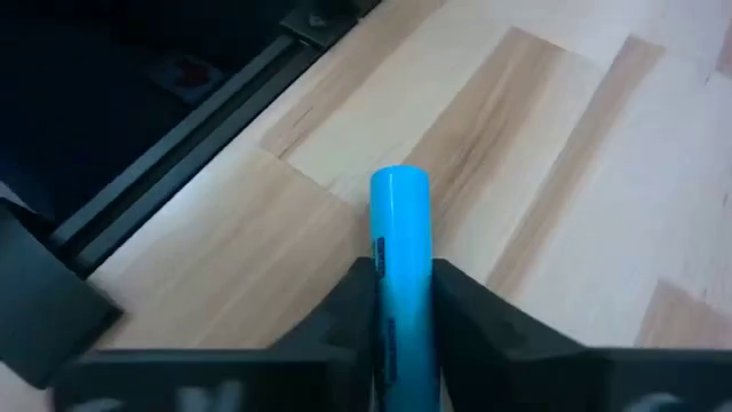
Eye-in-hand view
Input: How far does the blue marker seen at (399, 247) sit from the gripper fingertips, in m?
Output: 0.017
